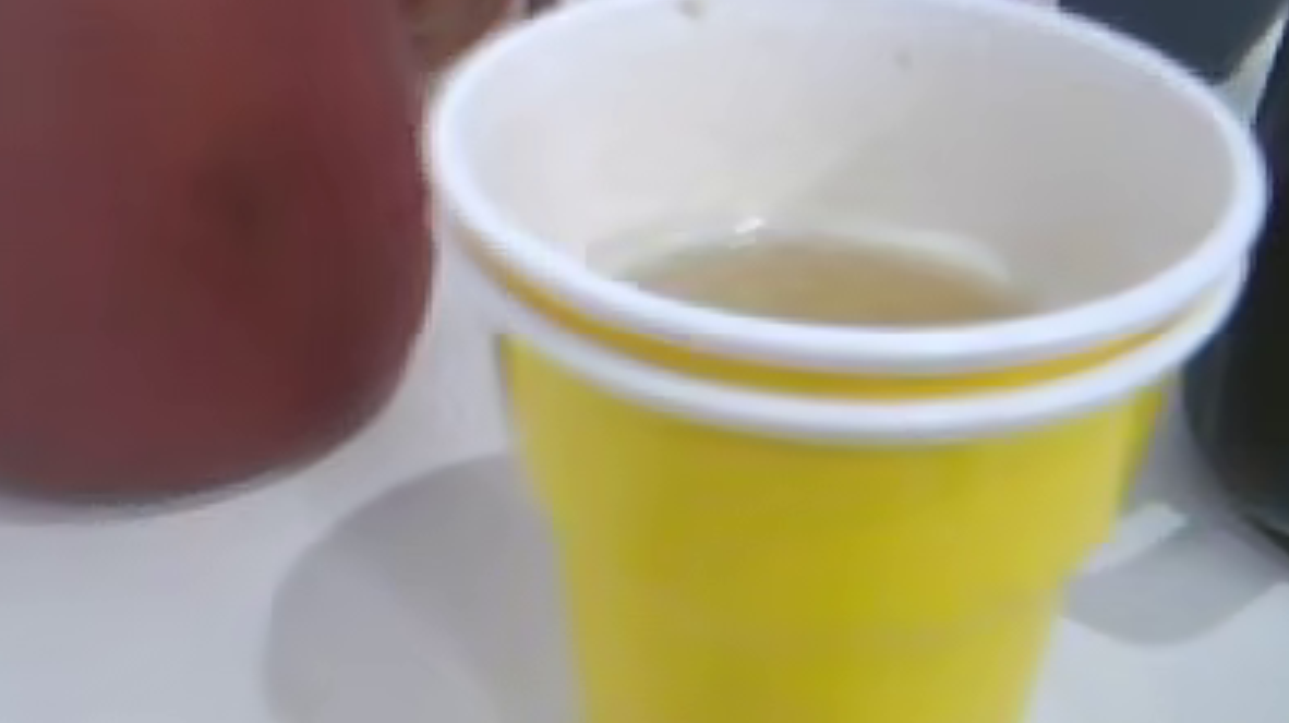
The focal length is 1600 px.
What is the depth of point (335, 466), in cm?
23.4
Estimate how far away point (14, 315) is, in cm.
20.1
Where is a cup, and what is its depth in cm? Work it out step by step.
Location: (826, 525)
Edges: (549, 512), (1190, 354)
Apparent size = √((1190 − 549)² + (512 − 354)²) = 660 px
True size ≈ 5.6 cm
Distance from the camera = focal length × true size / apparent size = 1600 × 5.6 / 660 = 13.6 cm
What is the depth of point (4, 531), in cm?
22.0
